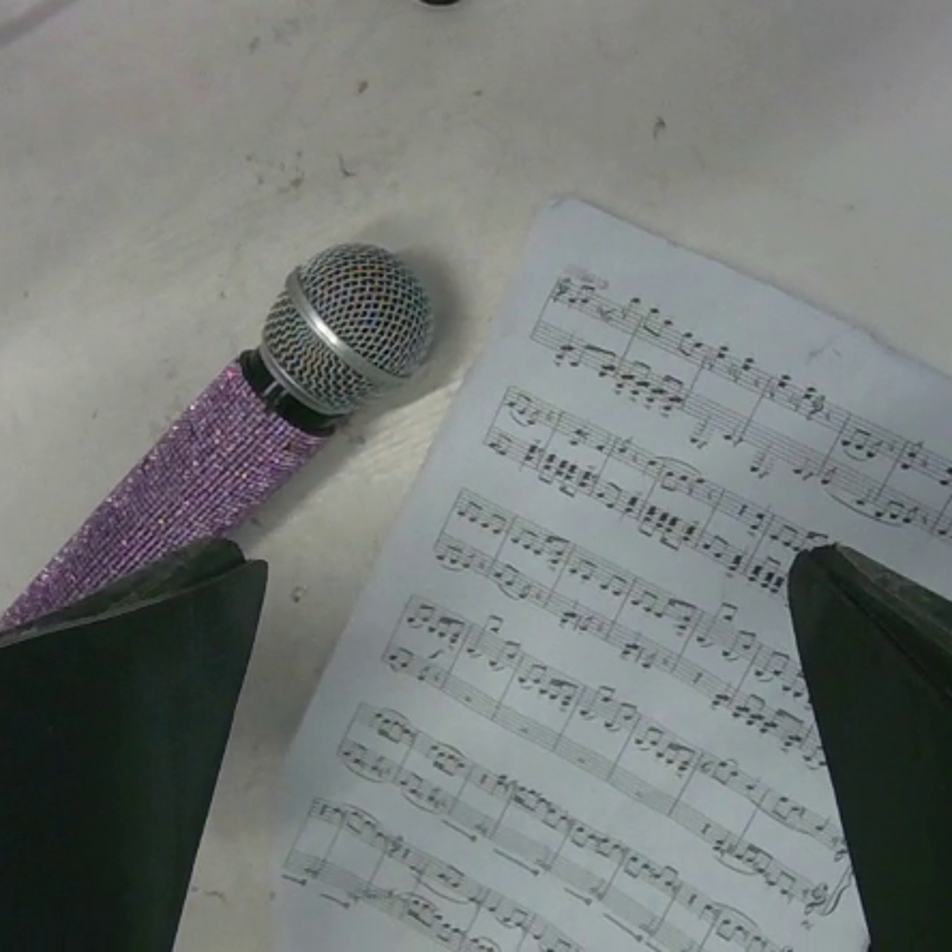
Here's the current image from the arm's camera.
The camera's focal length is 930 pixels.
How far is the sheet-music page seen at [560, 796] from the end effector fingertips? 210 mm.
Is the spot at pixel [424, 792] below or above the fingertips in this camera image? Below.
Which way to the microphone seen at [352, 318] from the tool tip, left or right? Left.
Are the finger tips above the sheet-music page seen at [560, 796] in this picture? Yes.
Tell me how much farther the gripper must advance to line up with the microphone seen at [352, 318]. 129 mm.
